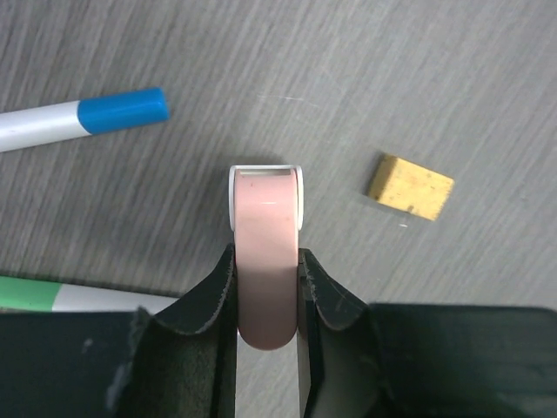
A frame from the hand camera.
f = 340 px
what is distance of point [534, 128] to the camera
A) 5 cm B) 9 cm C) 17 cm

C) 17 cm

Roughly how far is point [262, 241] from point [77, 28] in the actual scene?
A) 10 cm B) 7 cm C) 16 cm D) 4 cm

A) 10 cm

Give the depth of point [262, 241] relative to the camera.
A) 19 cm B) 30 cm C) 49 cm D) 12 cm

D) 12 cm

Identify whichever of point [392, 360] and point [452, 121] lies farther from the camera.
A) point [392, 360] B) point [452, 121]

B) point [452, 121]

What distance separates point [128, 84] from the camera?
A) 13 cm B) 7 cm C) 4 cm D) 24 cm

A) 13 cm

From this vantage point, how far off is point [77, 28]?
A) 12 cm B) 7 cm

A) 12 cm

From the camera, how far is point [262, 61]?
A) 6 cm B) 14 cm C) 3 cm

B) 14 cm

